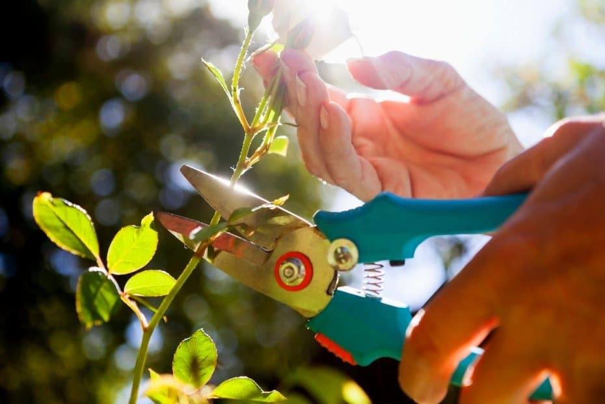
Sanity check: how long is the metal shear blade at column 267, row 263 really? About 8.5 centimetres, I think.
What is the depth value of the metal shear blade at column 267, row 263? It's about 46.8 centimetres away.
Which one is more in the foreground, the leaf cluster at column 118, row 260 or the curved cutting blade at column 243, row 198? Closer: the leaf cluster
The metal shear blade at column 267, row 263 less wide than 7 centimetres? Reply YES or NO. YES
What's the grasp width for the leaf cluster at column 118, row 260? Roughly 5.7 centimetres.
